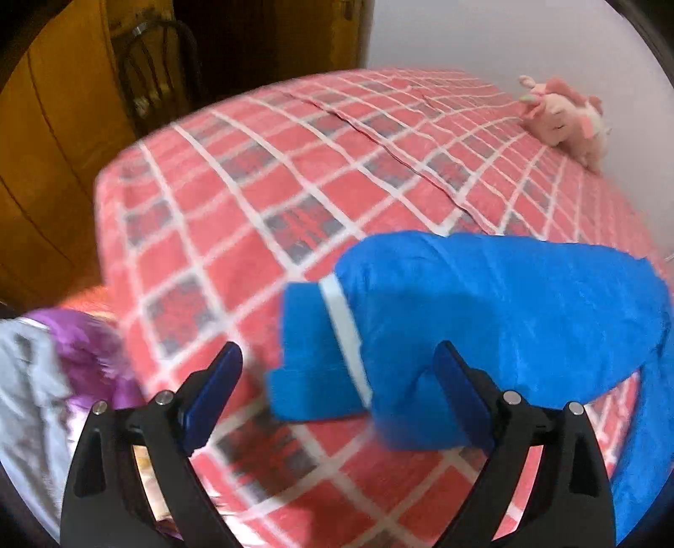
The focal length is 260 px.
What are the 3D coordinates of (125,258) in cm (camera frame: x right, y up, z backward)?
(-16.4, 1.5, -14.9)

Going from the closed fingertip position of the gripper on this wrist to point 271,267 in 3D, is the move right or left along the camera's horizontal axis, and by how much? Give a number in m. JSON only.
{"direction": "left", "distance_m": 0.041}

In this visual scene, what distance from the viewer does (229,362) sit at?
0.316 ft

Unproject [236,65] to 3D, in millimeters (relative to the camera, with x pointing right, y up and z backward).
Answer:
(-732, 1524, -1292)

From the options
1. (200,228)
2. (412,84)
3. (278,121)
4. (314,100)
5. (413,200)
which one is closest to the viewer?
(200,228)

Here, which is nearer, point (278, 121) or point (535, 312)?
point (535, 312)

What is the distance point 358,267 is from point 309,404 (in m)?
0.071

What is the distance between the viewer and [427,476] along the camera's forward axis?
0.336 feet

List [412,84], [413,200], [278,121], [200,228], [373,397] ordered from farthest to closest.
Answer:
[412,84] → [278,121] → [413,200] → [200,228] → [373,397]

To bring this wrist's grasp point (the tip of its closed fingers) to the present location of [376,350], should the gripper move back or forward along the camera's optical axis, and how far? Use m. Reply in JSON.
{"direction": "back", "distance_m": 0.021}

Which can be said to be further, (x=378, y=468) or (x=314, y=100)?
(x=314, y=100)

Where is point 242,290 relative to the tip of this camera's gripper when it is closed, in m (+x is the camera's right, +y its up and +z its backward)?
(-0.057, 0.027, -0.016)

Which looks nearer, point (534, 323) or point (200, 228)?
point (534, 323)

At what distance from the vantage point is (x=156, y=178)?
0.191 meters

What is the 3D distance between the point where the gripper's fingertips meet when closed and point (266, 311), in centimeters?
4.5

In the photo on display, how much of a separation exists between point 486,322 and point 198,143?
29.6 cm

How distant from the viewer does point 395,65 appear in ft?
3.353

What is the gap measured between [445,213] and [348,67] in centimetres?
149.8

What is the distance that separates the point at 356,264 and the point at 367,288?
0.014 m

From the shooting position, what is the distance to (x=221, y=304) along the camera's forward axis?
14.1 centimetres

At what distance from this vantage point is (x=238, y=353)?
10.5 centimetres

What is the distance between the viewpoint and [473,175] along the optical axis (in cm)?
22.6

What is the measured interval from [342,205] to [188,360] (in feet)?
0.478

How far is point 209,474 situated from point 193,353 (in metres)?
0.069

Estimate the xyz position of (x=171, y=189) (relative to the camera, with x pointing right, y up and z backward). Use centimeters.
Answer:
(-14.6, 7.7, -18.4)

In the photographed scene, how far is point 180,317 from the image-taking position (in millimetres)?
134

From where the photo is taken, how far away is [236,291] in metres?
0.146
